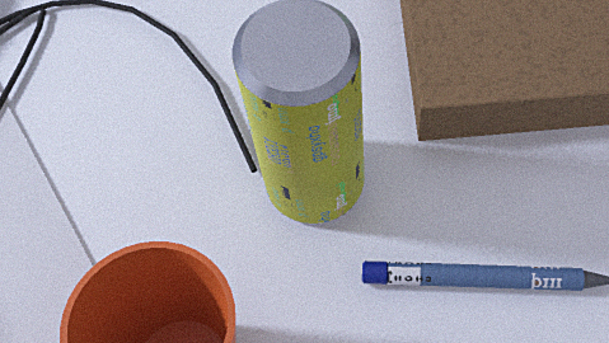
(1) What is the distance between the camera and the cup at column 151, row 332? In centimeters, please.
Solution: Around 46.0 cm.
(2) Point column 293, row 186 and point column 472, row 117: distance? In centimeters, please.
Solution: Around 10.8 cm.
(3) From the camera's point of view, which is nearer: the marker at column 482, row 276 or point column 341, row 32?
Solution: Point column 341, row 32.
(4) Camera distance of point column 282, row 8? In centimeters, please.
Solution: Around 38.5 cm.
